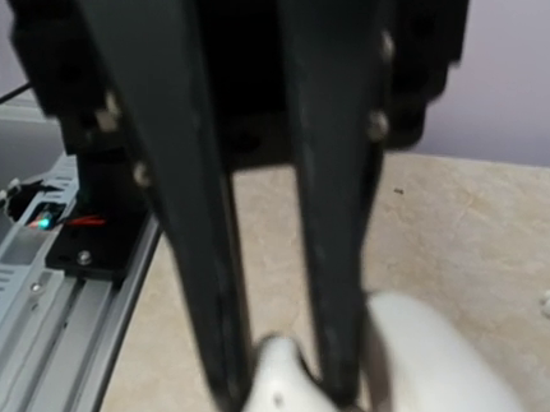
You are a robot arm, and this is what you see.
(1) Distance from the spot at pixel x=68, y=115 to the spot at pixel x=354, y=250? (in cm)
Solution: 8.7
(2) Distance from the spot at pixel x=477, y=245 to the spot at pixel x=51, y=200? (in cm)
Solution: 40.9
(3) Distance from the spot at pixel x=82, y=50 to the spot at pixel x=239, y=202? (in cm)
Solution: 49.7
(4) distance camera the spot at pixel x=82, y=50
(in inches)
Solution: 5.3
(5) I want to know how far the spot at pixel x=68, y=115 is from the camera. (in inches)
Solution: 5.9
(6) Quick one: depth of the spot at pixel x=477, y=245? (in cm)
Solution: 59.6
